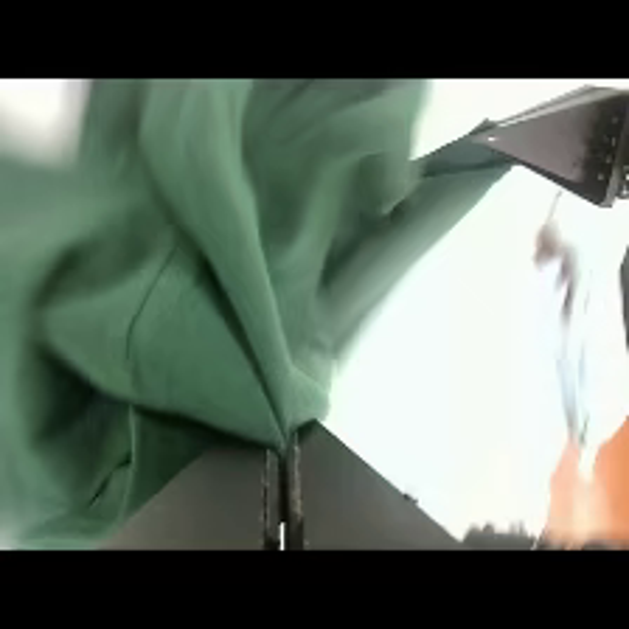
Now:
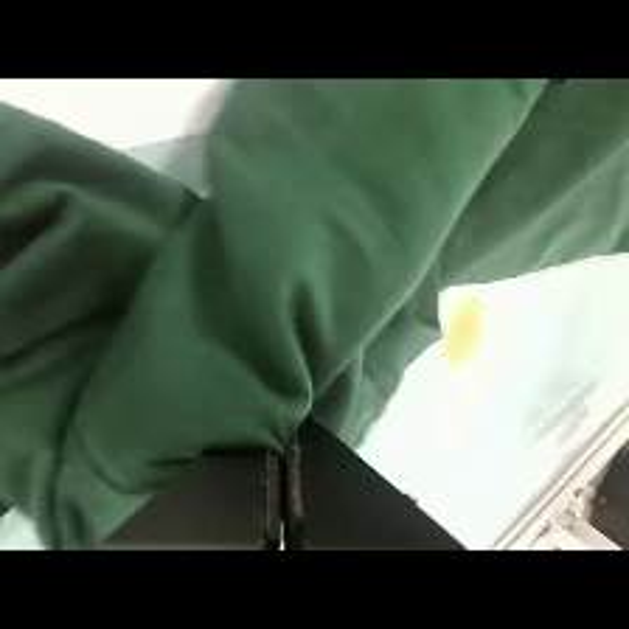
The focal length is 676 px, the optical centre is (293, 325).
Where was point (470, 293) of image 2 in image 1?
hidden
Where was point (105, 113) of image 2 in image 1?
out of view
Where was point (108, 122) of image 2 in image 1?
out of view
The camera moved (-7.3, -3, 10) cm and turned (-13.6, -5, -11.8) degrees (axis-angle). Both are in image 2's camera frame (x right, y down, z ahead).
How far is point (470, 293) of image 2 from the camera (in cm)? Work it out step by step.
Match in image 1: hidden, so can't triangulate
Estimated depth ≈ 35.9 cm
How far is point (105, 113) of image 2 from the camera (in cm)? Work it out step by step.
Match in image 1: out of view, so can't triangulate
Estimated depth ≈ 19.1 cm
